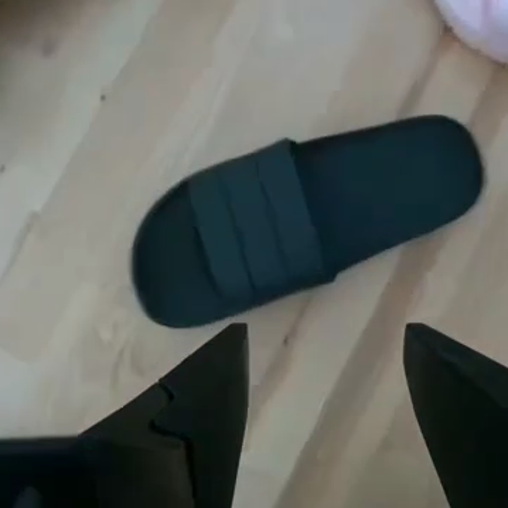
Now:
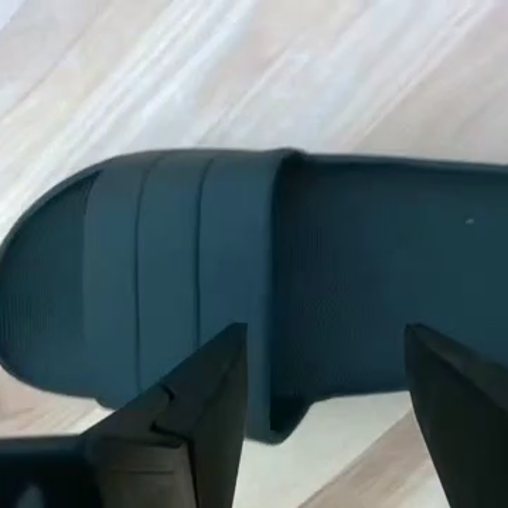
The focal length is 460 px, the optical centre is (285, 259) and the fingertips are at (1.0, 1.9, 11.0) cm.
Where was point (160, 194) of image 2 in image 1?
[233, 179]
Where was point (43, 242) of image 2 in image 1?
[163, 232]
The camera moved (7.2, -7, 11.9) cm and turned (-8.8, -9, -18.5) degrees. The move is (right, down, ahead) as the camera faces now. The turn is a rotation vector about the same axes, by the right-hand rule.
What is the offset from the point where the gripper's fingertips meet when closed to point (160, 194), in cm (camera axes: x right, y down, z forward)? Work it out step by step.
In image 1: (233, 179)
Lens distortion: small
Corrected for the turn = (233, 179) rotated by (8.8, 9, 18.5) degrees = (345, 104)
Shift in x = 345 - 160 = 185 px
Pixels from centre = 345 - 285 = 60 px
Depth = (focal length × move right - pixels from centre × move ahead) / shift = (460 × 7.2 - 60 × 11.9) / 185 = (3312 - 714) / 185 = 2598 / 185 = 14.0 cm
Right of the camera = (x - centre x) × depth / focal length = (160 - 285) × 14.0 / 460 = -3.8 cm
Down from the camera = (y - centre y) × depth / focal length = (194 - 259) × 14.0 / 460 = -2.0 cm
Offset = (right, down, depth) - fingertips = (-3.8, -2.0, 14.0) - (1.0, 1.9, 11.0) = (-4.8, -3.9, 3.0) cm
Between the fingers? no
